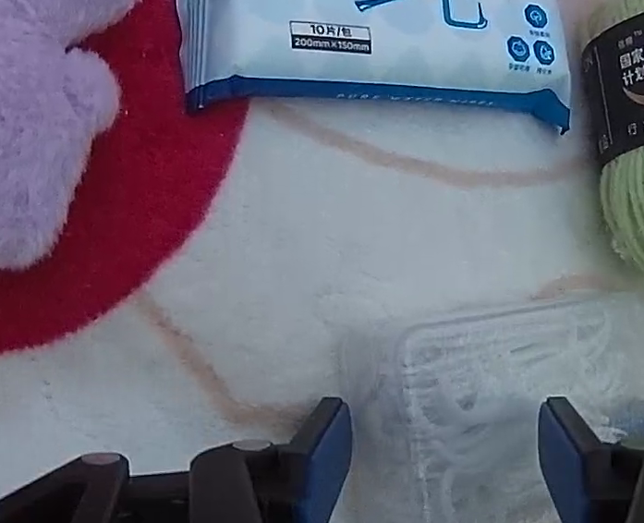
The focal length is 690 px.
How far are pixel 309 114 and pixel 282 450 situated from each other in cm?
9.5

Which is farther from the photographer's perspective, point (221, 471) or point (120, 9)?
point (120, 9)

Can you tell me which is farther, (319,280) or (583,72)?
(583,72)

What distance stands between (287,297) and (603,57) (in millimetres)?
128

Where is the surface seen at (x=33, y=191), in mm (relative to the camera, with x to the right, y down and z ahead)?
(-54, -13, 121)

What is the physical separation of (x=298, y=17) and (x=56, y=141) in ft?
0.229

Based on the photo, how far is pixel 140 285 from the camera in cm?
15.3

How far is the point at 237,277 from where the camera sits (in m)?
0.163

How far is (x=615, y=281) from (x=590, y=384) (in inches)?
2.15

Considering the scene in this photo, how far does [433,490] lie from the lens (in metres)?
0.152

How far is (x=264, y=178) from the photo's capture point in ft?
0.560

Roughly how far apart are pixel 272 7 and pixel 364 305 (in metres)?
0.078

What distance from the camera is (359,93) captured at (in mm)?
176

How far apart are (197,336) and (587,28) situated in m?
0.176

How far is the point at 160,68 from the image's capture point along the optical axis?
0.163 metres

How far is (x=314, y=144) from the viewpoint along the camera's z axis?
0.585ft

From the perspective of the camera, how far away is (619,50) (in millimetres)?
195

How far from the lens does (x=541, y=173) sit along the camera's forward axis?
210mm

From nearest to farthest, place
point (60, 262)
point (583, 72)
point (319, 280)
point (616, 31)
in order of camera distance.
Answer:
point (60, 262), point (319, 280), point (616, 31), point (583, 72)

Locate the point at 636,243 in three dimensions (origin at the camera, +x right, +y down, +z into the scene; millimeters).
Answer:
(95, -5, 195)

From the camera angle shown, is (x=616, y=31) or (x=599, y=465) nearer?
(x=599, y=465)

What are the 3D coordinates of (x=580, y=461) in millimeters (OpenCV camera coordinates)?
(44, 35, 111)

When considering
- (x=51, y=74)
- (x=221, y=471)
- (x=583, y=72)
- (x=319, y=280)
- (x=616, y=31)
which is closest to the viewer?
(x=221, y=471)
